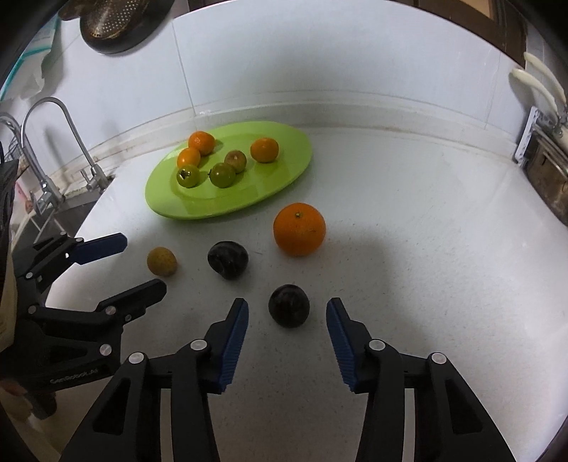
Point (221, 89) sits 28.4 centimetres from the camera.
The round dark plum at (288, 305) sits 12.7 centimetres from the camera.
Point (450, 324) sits 12.4 centimetres from the camera.
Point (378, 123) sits 30.9 centimetres from the camera.
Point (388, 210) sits 19.8 centimetres from the camera.
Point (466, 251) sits 16.0 centimetres from the camera.
